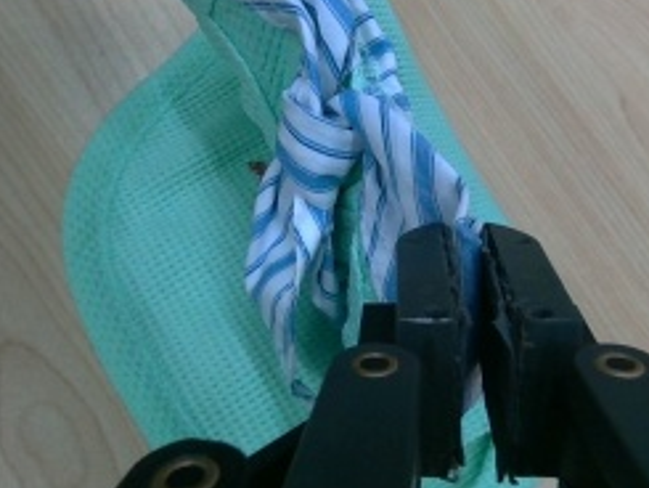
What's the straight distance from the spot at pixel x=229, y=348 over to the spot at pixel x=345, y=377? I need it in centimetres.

10.8

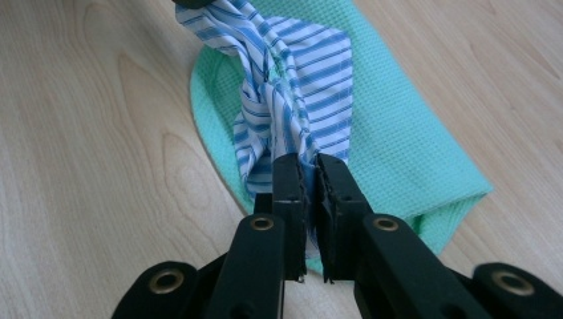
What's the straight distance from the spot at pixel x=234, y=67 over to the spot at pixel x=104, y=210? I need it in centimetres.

9.7

